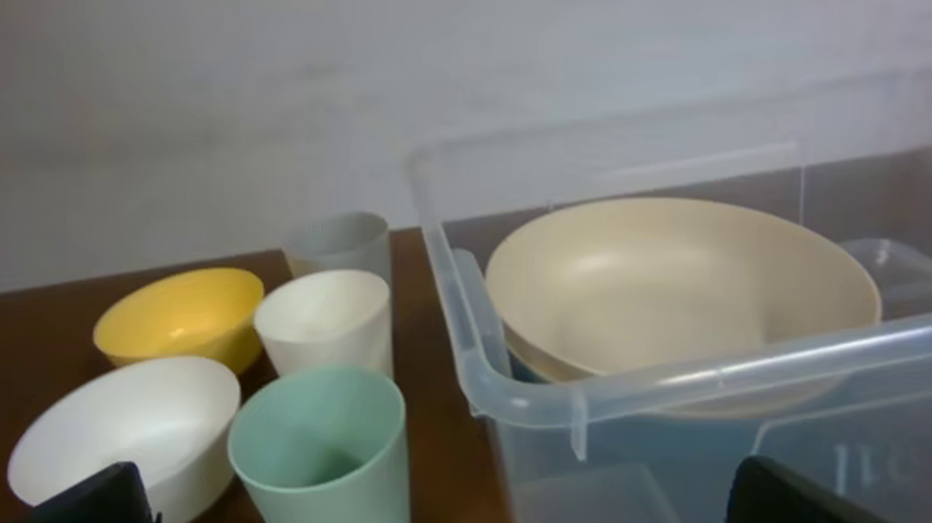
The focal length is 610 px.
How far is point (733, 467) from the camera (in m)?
0.20
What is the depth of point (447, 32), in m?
0.54
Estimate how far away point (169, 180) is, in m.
0.57
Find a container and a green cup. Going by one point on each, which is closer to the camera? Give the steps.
Container: pixel (886, 157), depth ≈ 44.6 cm
Green cup: pixel (318, 436), depth ≈ 29.4 cm
Comparison: 29.4 < 44.6
Closer: green cup
